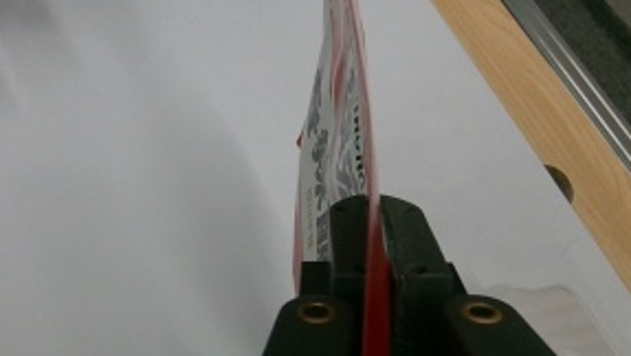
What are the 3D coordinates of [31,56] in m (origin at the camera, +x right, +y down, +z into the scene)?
(-0.247, -0.106, 0.430)

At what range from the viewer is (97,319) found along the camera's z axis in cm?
34.9

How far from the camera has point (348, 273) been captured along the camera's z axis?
3.23 inches

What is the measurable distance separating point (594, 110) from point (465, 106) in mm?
932

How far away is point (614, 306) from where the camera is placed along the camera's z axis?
0.375 meters

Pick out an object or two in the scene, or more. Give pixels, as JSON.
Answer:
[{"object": "packet", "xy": [350, 128]}]

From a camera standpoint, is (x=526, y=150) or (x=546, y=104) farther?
(x=546, y=104)

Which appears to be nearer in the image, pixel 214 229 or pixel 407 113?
pixel 214 229

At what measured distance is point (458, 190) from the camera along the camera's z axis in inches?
16.00

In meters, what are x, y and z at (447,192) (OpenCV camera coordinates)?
(0.113, 0.012, 0.405)

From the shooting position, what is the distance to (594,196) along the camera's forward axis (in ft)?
1.425

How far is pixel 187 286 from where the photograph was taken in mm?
362

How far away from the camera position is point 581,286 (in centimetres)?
38.0

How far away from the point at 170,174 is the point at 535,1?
1244mm

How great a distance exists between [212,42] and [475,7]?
27.7 cm

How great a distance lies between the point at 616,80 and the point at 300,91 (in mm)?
1124

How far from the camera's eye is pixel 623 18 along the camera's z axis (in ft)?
4.232

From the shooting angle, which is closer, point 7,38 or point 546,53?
point 7,38
